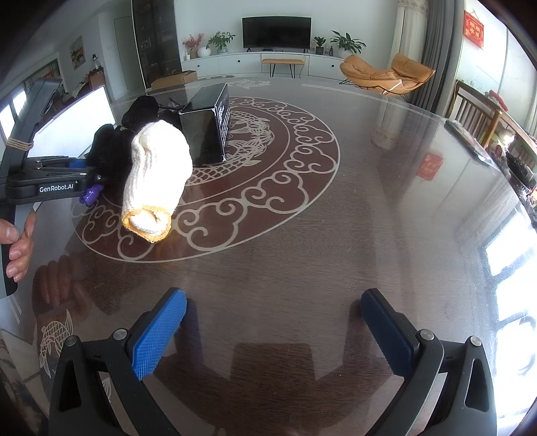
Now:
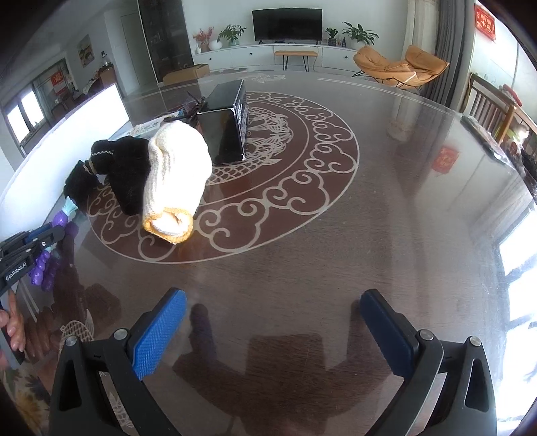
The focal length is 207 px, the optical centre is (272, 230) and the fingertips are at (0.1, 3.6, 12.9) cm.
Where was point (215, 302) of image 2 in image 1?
[193, 301]
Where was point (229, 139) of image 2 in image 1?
[209, 140]
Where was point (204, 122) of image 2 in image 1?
[187, 125]
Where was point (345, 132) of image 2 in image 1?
[327, 135]
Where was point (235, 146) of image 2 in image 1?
[216, 147]
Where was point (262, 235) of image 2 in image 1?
[240, 234]
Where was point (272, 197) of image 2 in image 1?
[251, 197]
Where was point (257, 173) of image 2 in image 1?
[237, 174]
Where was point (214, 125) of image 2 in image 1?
[197, 129]
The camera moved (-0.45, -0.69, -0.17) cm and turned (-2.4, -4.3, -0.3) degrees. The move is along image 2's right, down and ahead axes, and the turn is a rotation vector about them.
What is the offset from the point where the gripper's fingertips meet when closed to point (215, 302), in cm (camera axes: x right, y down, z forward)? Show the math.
Match in image 1: (193, 301)
Lens distortion: too large to triangulate
Depth by eye: about 11.9 cm
Right of the camera: about -3.5 cm
Down from the camera: about 4.4 cm
From the fingertips = (right, down, depth) - fingertips = (-3.5, 4.4, 11.9) - (0.1, 3.6, 12.9) = (-3.6, 0.8, -1.0) cm
Between the fingers? maybe
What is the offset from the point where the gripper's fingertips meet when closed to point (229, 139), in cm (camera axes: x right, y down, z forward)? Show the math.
Match in image 1: (209, 140)
Lens distortion: too large to triangulate
Depth by eye: about 16.5 cm
Right of the camera: about -3.7 cm
Down from the camera: about -8.0 cm
From the fingertips = (right, down, depth) - fingertips = (-3.7, -8.0, 16.5) - (0.1, 3.6, 12.9) = (-3.8, -11.6, 3.6) cm
Between the fingers? no
